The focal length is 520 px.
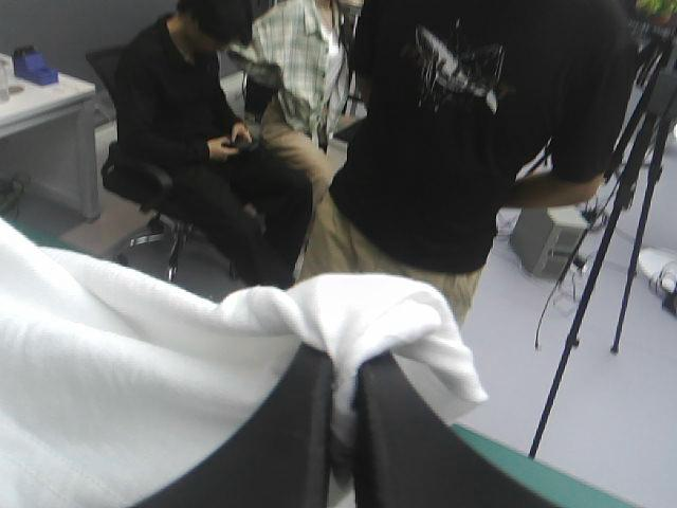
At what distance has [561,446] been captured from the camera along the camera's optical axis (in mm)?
1842

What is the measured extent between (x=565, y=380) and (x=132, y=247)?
192.1cm

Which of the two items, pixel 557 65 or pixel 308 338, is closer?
pixel 308 338

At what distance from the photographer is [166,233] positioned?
2.389m

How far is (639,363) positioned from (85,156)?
8.269ft

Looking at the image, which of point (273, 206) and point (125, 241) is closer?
point (273, 206)

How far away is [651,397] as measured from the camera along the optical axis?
2.128 meters

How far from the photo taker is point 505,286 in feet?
8.383

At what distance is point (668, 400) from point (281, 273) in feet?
5.384

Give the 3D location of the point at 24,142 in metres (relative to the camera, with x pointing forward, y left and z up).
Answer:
(2.229, 1.320, 0.369)

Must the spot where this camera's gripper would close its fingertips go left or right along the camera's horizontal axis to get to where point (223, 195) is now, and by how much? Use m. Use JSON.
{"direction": "left", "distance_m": 0.386}

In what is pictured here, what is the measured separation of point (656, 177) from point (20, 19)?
2484mm

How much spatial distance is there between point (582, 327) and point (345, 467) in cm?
260.3

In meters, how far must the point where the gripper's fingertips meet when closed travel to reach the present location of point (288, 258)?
1.832

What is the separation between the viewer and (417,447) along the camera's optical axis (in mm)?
74

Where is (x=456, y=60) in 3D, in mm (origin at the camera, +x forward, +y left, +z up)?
(830, -188, 267)

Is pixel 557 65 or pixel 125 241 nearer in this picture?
pixel 557 65

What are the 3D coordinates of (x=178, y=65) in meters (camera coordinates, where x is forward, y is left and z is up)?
(1.728, 0.523, 0.541)

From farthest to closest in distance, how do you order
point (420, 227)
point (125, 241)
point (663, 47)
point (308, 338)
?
point (125, 241) → point (663, 47) → point (420, 227) → point (308, 338)

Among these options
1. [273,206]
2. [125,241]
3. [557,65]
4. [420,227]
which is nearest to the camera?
[557,65]

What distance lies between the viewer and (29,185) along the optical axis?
2356mm

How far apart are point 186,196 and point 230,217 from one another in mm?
156

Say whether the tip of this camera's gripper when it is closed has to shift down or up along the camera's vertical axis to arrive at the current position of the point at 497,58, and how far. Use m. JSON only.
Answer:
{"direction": "up", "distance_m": 0.293}

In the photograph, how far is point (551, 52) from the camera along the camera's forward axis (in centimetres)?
77.7

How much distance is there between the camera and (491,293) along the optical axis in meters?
2.485

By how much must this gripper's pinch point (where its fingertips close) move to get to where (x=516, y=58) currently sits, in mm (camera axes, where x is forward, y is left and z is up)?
(670, -269, 289)

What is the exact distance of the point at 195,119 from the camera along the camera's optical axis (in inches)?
71.43
